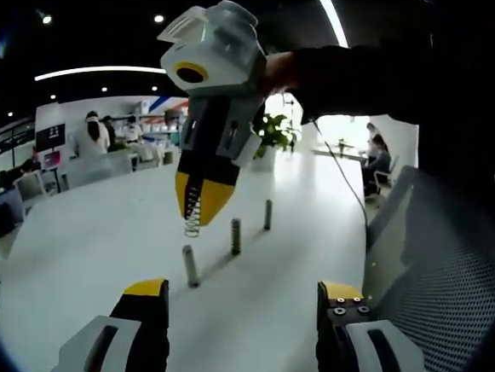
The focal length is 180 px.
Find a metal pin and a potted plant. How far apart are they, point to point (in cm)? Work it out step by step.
Metal pin: at (193, 281), depth ≈ 19.9 cm
Potted plant: at (275, 136), depth ≈ 89.2 cm
Difference across the image ≈ 46.8 cm
Depth difference = 89.2 - 19.9 = 69.3 cm
Total distance = √(difference across the image² + depth difference²) = √(46.8² + 69.3²) = 83.6 cm
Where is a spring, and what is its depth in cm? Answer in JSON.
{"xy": [193, 192], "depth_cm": 17.2}
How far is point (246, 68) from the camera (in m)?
0.112
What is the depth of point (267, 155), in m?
0.919
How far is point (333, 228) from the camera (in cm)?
34.1
